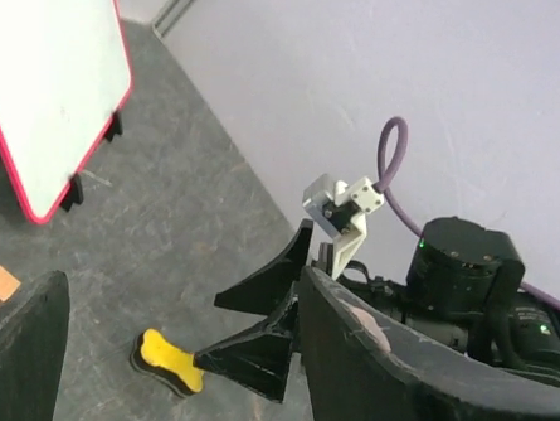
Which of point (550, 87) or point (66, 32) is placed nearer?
point (66, 32)

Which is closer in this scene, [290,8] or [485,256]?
[485,256]

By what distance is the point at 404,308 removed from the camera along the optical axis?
43.3 centimetres

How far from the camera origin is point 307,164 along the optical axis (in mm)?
913

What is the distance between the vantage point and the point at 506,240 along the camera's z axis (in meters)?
0.424

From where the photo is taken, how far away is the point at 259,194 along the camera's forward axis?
87.7 centimetres

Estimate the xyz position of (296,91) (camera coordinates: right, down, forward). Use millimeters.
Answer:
(23, -195, 910)

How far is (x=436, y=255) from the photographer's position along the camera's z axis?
401mm

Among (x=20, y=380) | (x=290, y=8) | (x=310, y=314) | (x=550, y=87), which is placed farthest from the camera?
(x=290, y=8)

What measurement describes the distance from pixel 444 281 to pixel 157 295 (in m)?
0.286

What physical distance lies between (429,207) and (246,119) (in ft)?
1.099

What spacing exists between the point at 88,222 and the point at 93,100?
0.465 ft

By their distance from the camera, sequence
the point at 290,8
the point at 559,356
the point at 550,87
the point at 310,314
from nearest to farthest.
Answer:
the point at 310,314
the point at 559,356
the point at 550,87
the point at 290,8

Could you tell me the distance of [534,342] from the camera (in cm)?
43.2

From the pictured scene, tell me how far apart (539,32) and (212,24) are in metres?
0.504

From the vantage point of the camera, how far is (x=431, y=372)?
84mm

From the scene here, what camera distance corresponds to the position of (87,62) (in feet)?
1.863

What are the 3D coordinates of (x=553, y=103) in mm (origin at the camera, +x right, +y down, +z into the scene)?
(345, -137, 765)

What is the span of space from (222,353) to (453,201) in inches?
19.91

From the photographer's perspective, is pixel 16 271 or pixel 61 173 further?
pixel 61 173

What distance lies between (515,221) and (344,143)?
0.263m

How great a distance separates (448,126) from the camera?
0.821 m

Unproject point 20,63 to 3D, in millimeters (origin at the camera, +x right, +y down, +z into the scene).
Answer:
(-214, -122, 421)
